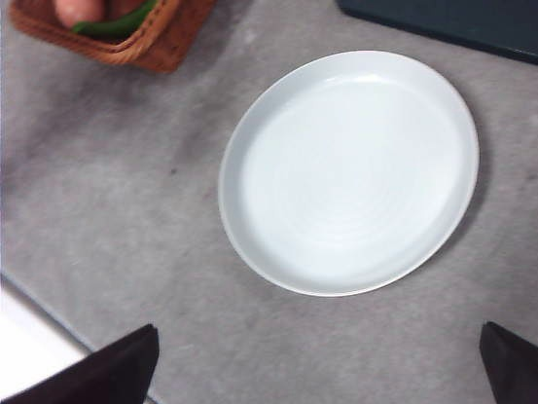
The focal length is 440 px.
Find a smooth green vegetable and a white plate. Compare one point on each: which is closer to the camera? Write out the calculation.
Smooth green vegetable: pixel (120, 28), depth: about 38.5 cm
White plate: pixel (348, 169), depth: about 32.4 cm
Depths: 32.4 < 38.5
Closer to the camera: white plate
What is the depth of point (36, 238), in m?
0.404
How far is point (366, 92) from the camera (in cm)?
33.7
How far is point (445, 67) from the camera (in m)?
0.328
